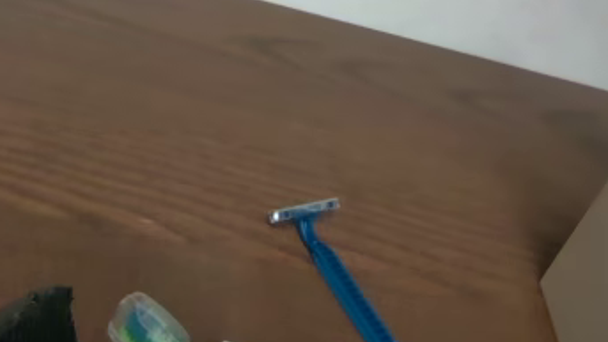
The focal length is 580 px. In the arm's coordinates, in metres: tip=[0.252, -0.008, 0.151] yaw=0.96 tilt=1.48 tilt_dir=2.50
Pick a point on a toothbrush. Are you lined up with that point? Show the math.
Toothbrush: at (151, 335)
Where the gripper would land if lowered vertically: below the image
Offset right in the image ≈ -0.037 m
Offset up in the image ≈ 0.093 m
Image right, in the arm's axes = (cos(yaw), sin(yaw)) = (cos(0.96), sin(0.96)) = (0.574, 0.819)
Image up, in the arm's axes = (-sin(yaw), cos(yaw)) = (-0.819, 0.574)
Move = offset right × image right + offset up × image up = -0.037 × (0.574, 0.819) + 0.093 × (-0.819, 0.574) = (-0.097, 0.023) m
New position = tip + move = (0.252, -0.008) + (-0.097, 0.023) = (0.155, 0.015) m
Distance to move = √((-0.097)² + 0.023²) = 0.100 m
Lined up (within 0.02 m)? 0.100 ≥ 0.02, so no
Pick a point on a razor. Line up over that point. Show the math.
Razor: at (344, 284)
Where the gripper would land if lowered vertically: below the image
Offset right in the image ≈ 0.052 m
Offset up in the image ≈ 0.152 m
Image right, in the arm's axes = (cos(yaw), sin(yaw)) = (cos(0.96), sin(0.96)) = (0.574, 0.819)
Image up, in the arm's axes = (-sin(yaw), cos(yaw)) = (-0.819, 0.574)
Move = offset right × image right + offset up × image up = 0.052 × (0.574, 0.819) + 0.152 × (-0.819, 0.574) = (-0.095, 0.130) m
New position = tip + move = (0.252, -0.008) + (-0.095, 0.130) = (0.157, 0.122) m
Distance to move = √((-0.095)² + 0.130²) = 0.161 m
Already lined up (within 0.02 m)? 0.161 ≥ 0.02, so no
